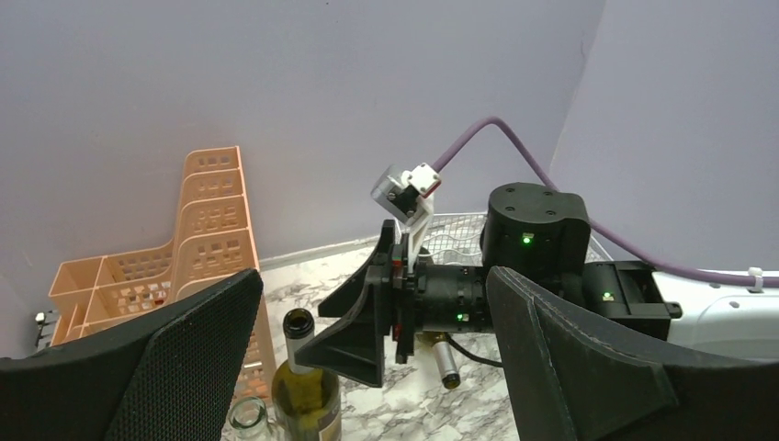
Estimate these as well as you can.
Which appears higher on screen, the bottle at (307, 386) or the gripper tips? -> The gripper tips.
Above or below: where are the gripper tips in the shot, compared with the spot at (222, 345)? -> Above.
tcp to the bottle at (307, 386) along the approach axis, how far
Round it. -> 5cm.
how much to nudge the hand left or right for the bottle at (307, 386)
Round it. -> Left by 8cm.
